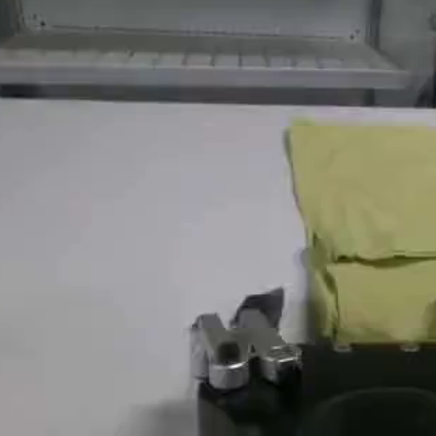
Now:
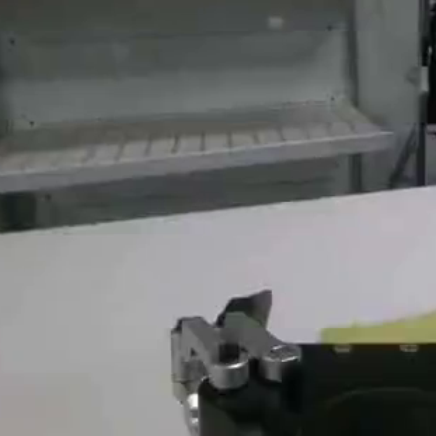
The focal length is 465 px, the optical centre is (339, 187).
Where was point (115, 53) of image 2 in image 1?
out of view
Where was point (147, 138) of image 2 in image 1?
[158, 50]
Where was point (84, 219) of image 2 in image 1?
hidden
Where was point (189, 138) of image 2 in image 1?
[200, 55]
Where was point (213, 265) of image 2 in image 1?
[200, 145]
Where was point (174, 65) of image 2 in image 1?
out of view
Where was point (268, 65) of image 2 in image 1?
out of view
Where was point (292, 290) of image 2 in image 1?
[276, 174]
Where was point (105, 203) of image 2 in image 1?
hidden
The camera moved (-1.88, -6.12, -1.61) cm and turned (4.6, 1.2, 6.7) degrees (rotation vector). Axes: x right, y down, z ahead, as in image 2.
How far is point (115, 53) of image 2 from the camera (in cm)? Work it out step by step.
Same point in image 1: out of view, so can't triangulate
Depth ≈ 118.3 cm
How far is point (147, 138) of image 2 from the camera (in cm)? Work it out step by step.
Same point in image 1: (158, 50)
Lens distortion: small
Corrected for the turn = (158, 50) rotated by (-4.6, -1.2, -6.7) degrees = (138, 111)
Disparity in y = 111 - 138 = -27 px
Pixels from centre = 111 - 187 = -76 px
Depth = (focal length × move down - pixels from centre × move ahead) / disparity = (465 × (-6.12) - (-76) × (-1.61)) / (-27) = (-2845.8 - 122.36) / (-27) = -2968.16 / (-27) = 109.9 cm
